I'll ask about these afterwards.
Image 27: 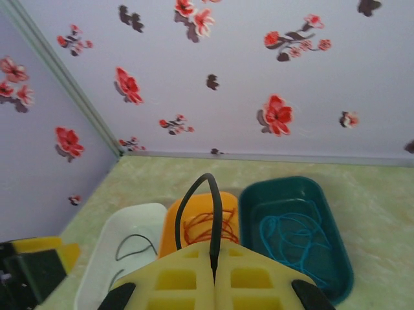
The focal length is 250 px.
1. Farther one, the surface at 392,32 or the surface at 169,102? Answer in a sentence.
I think the surface at 169,102.
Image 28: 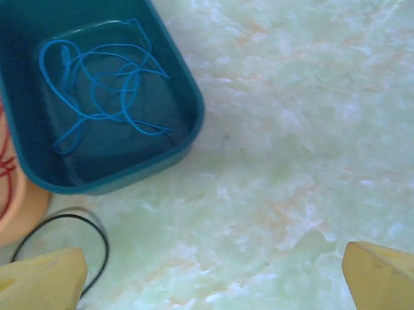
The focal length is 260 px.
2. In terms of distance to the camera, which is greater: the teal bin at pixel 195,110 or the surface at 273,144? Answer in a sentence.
I think the surface at 273,144.
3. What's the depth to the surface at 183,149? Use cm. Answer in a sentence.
The surface at 183,149 sits about 22.0 cm away.
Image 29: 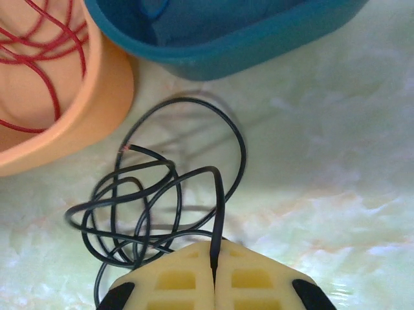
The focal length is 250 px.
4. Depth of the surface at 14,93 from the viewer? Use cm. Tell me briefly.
Roughly 19.4 cm.
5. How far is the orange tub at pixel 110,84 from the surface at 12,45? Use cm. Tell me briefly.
Around 13.0 cm, point to point.
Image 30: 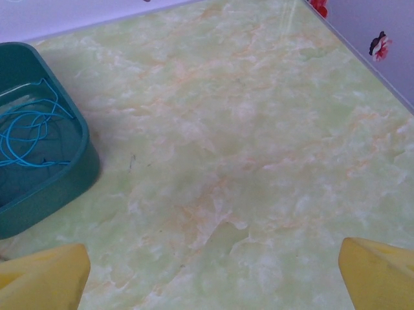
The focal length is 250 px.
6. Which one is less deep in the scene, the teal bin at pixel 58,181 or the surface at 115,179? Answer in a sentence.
The teal bin at pixel 58,181 is closest.
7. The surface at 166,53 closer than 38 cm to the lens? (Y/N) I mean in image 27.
N
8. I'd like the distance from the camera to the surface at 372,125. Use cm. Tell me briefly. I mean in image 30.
Roughly 31.8 cm.
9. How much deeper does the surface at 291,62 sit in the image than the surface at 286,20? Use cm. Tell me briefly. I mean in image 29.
6.4 cm.
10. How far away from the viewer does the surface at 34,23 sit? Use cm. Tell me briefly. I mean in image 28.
Around 29.8 cm.
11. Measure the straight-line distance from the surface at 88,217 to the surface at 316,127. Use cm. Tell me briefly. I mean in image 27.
66.2 cm or so.
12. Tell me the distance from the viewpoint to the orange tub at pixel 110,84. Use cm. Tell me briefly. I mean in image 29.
Somewhere near 13.1 cm.
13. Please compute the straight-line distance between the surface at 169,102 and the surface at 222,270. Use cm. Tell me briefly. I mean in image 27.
Close to 66.9 cm.
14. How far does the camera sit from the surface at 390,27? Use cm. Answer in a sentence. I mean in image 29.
The surface at 390,27 sits about 15.3 cm away.
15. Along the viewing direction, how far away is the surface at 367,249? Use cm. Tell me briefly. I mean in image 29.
Maybe 15.1 cm.
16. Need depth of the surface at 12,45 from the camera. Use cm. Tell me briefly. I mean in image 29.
Approximately 19.5 cm.
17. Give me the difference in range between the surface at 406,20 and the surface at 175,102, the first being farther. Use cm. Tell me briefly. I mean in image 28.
Around 7.0 cm deeper.
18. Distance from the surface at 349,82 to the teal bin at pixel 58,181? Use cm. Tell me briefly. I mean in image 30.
Straight line: 38.3 cm.
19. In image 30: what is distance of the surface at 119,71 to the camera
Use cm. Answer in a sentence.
The camera is 38.7 cm from the surface at 119,71.
